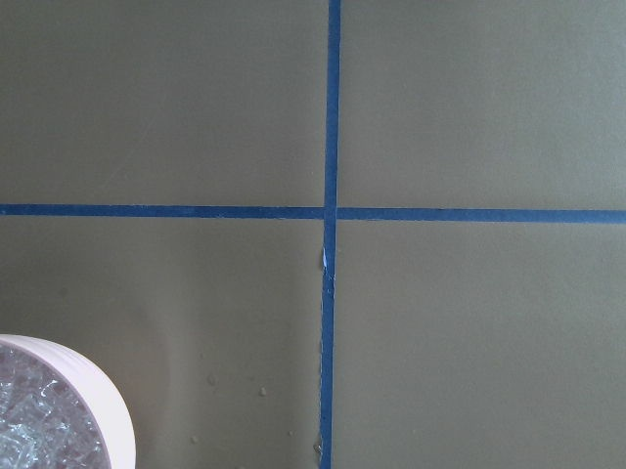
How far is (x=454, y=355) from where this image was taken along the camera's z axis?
0.367 meters

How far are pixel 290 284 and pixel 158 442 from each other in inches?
6.93

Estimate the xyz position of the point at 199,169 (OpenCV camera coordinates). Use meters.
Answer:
(-0.099, -0.055, 0.388)

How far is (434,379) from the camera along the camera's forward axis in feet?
1.207

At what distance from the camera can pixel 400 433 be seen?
1.211 feet

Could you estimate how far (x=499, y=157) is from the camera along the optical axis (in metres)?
0.368

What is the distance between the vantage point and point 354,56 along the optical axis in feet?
1.244

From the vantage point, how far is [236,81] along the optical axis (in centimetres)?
38.7

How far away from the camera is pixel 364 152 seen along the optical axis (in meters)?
0.377

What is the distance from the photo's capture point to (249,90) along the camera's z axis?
386 mm

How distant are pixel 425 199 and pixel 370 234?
0.054 meters

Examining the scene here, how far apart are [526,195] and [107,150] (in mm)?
356

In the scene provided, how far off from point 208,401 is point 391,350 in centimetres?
16.0

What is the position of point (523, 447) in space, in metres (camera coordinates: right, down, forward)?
(0.168, 0.172, 0.361)

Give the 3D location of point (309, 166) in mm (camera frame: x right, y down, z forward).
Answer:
(-4, -56, 380)

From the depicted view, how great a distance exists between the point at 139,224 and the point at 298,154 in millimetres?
150

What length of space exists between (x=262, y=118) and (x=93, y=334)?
237 mm

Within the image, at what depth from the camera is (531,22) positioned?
368 millimetres
